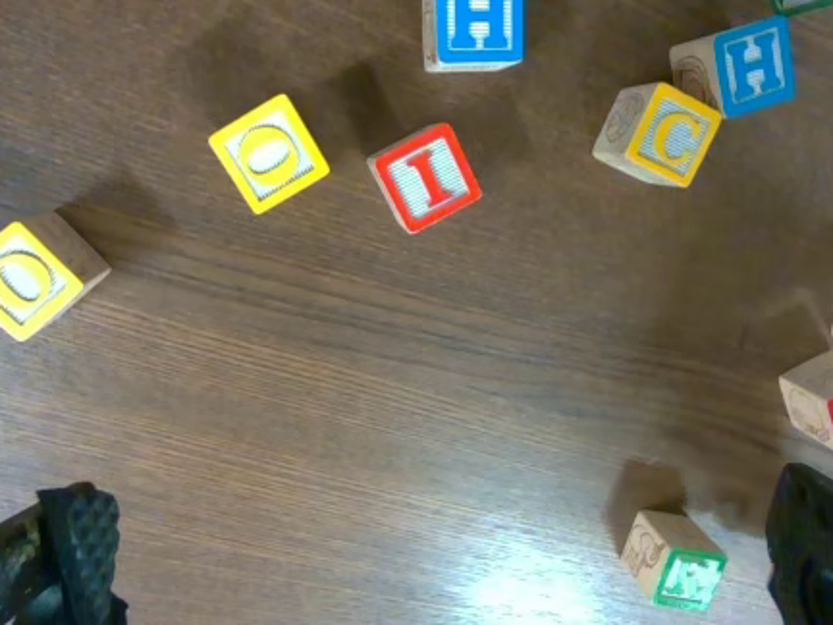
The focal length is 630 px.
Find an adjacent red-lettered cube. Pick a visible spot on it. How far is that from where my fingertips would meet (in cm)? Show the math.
Where the fingertips would meet: pixel (416, 516), depth ≈ 9.5 cm
Adjacent red-lettered cube: pixel (419, 168), depth ≈ 21.9 cm
Ahead = object depth - fingertip depth = 21.9 - 9.5 = 12.4 cm
Right of the fingertips ≈ 0.0 cm
Down from the fingertips ≈ -7.8 cm
Straight-line distance = sqrt(ahead^2 + right^2 + down^2) = sqrt(12.4^2 + 0.0^2 + (-7.8)^2) = 14.6 cm
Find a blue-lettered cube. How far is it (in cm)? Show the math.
Position in the image: (733, 68)
Edges: (725, 31), (748, 113)
Size in the image = sqrt((748 - 725)^2 + (113 - 31)^2) = 85 px
Real size ≈ 3.1 cm
Depth = focal length * real size / size in the image = 630 * 3.1 / 85 = 23.0 cm
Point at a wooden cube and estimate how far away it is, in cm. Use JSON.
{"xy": [33, 271], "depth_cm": 20.8}
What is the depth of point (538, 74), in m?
0.25
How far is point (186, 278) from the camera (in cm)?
24.6
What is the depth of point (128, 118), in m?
0.23
